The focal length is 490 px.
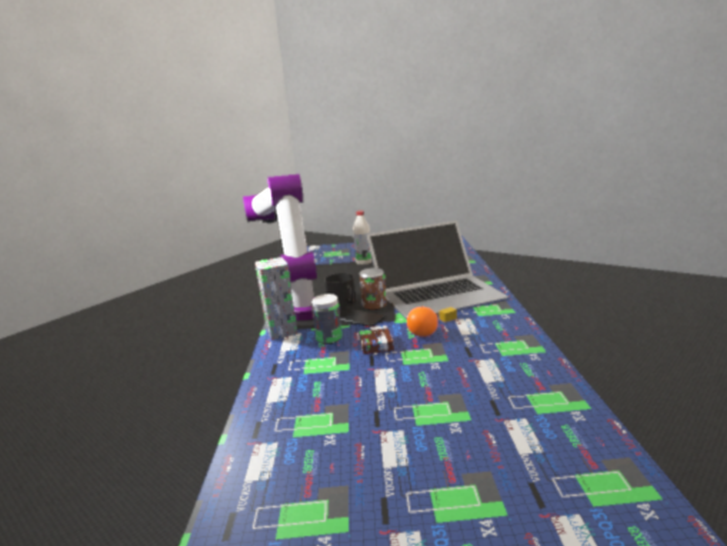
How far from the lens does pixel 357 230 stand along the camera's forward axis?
186.7 cm

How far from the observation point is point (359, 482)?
79.6 centimetres

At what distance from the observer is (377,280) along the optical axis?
1440 millimetres

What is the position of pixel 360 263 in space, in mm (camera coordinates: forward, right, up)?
(1909, -9, 35)

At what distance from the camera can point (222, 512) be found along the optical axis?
2.503 feet

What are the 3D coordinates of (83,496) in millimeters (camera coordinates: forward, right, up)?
(1910, -1077, -862)

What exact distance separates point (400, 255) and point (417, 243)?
0.246ft

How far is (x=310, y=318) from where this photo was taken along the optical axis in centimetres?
143.5

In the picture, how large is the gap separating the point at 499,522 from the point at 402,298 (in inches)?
34.21

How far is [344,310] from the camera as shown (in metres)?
1.462

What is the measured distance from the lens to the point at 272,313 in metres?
1.311

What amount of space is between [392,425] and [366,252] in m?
1.030

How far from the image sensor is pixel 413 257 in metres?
1.624

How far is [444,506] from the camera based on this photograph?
28.74 inches

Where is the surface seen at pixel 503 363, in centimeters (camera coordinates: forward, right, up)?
(111.4, 32.3, -20.9)

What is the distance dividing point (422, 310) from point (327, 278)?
15.86 inches

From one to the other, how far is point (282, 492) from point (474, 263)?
3.994ft
